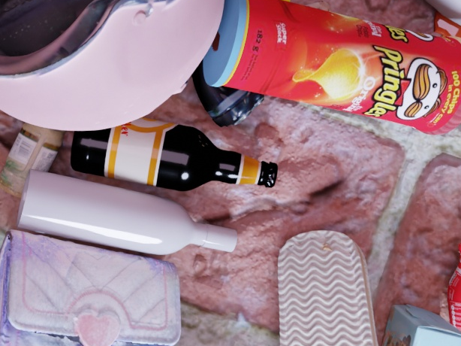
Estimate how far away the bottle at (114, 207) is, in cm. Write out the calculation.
Edges: (21, 197), (237, 242)
Physical span ≈ 19.7 cm
Span in pixels = sqrt((237 - 21)^2 + (242 - 197)^2) = 221 px
Focal length ≈ 690 px
Depth = focal length * physical span / span in pixels = 690 * 19.7 / 221 = 61.5 cm
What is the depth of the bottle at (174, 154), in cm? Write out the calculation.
Edges: (72, 140), (277, 174)
Physical span ≈ 18.7 cm
Span in pixels = sqrt((277 - 72)^2 + (174 - 140)^2) = 208 px
Depth = focal length * physical span / span in pixels = 690 * 18.7 / 208 = 62.0 cm
